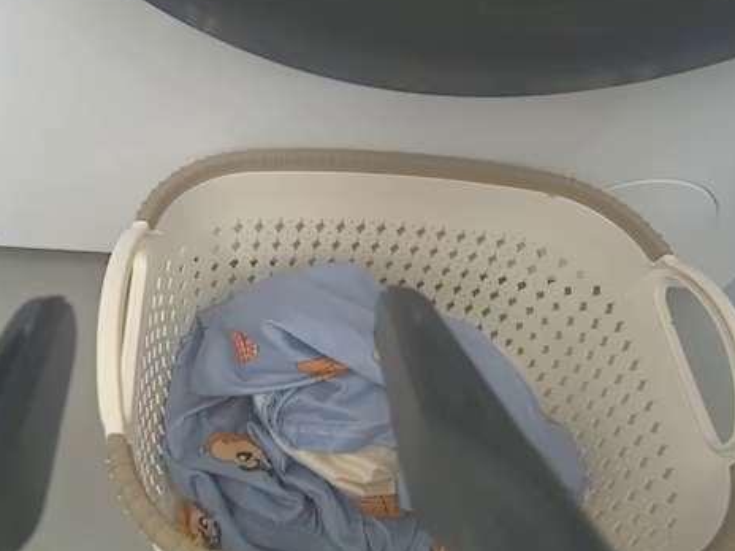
> So how far away from us is the clothes located at (263,412) in this picture?
a. 9 inches
b. 17 inches
b. 17 inches
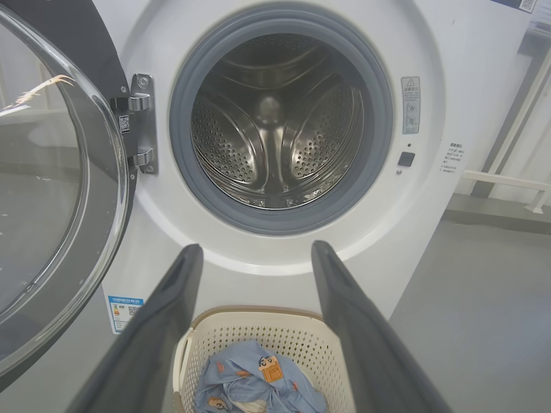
> So how far away from us is the white washing machine located at (298,269) in this picture?
a. 20 inches
b. 36 inches
c. 12 inches
a. 20 inches
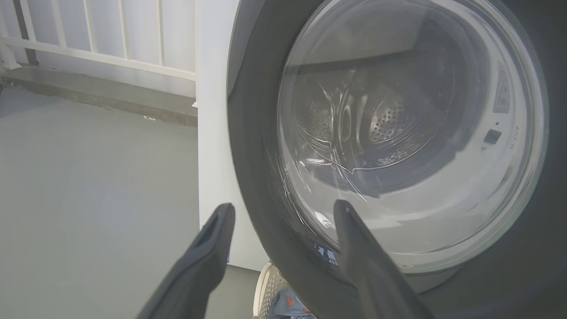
> So how far away from us is the low step located at (93,91) in this picture?
a. 25 inches
b. 44 inches
c. 77 inches
b. 44 inches
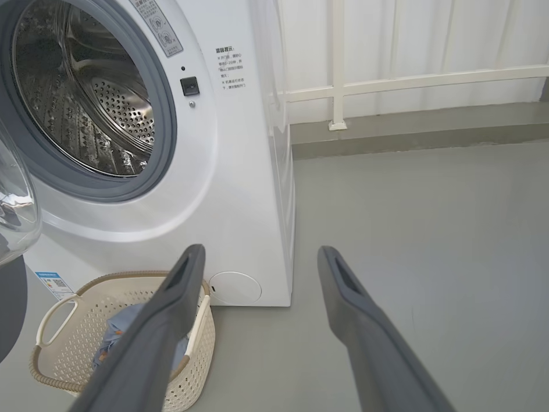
> So how far away from us is the low grey kerb located at (432,132) in this picture?
a. 13 inches
b. 42 inches
c. 76 inches
d. 24 inches
b. 42 inches
